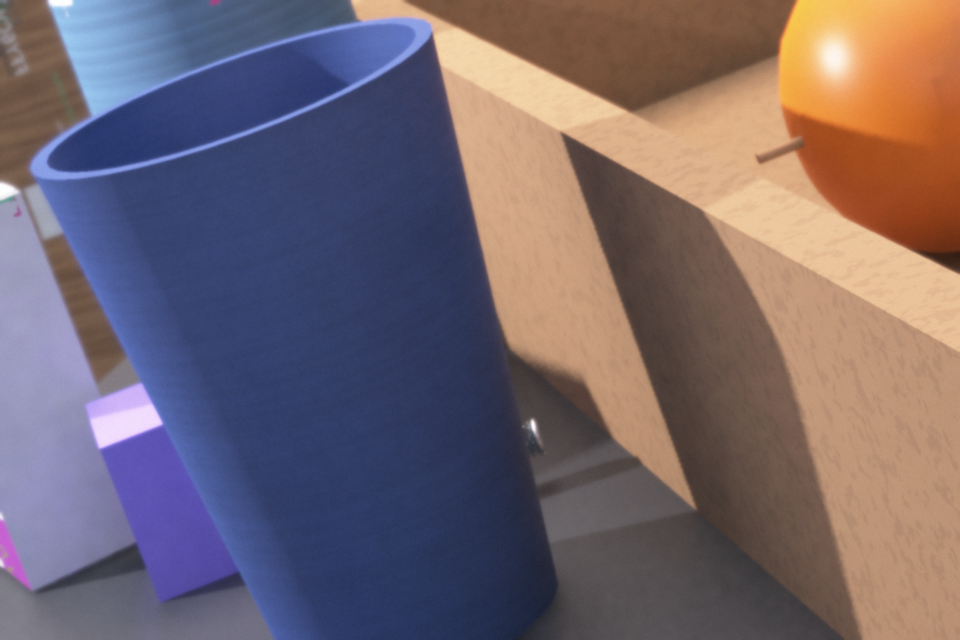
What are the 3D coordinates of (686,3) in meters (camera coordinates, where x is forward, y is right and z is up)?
(0.837, 0.059, 0.090)

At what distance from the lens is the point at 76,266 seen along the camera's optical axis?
11.304ft

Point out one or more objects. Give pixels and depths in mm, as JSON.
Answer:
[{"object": "cup", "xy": [319, 331], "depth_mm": 489}]

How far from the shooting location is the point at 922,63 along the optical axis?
58.9cm

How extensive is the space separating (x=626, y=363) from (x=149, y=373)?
9.9 cm

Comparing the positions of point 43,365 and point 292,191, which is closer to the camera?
point 292,191

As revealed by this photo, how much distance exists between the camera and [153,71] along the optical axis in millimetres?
664

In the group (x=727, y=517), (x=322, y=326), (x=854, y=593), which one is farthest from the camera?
(x=727, y=517)

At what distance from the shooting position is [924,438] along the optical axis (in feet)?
1.279

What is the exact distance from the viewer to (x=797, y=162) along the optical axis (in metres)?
0.735

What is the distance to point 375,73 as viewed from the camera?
19.20 inches

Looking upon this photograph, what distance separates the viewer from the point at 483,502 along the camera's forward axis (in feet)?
1.677

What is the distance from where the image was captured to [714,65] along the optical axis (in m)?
0.843

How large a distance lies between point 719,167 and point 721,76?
0.371 meters

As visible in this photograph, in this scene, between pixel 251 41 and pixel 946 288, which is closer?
pixel 946 288

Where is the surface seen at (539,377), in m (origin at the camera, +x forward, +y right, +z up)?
(0.652, 0.013, -0.013)

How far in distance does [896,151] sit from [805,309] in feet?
0.589

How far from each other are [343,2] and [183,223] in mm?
210
